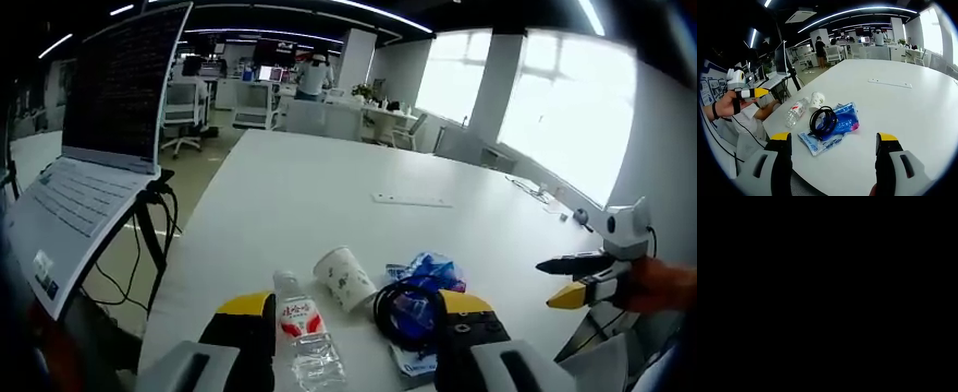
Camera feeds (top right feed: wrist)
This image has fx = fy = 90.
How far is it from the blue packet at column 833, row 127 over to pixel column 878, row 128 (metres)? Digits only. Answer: 0.151
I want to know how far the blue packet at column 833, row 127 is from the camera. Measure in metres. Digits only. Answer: 0.265
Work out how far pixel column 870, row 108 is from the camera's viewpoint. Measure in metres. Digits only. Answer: 0.325
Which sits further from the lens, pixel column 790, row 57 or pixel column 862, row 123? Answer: pixel column 790, row 57
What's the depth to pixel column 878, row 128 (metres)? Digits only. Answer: 0.243
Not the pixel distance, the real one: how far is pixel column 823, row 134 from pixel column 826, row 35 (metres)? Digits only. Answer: 5.961
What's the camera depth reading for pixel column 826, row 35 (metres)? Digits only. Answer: 4.629
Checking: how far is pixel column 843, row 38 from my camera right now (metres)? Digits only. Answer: 3.003
